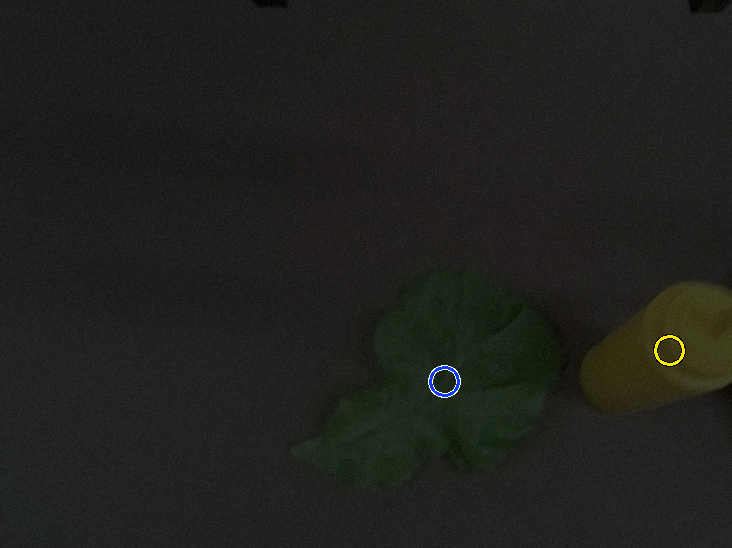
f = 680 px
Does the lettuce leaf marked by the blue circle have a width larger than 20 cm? Nope
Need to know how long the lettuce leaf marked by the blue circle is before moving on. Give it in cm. 14
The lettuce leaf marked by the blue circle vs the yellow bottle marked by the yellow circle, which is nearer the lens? yellow bottle
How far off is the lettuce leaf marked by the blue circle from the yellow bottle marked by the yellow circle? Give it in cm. 16
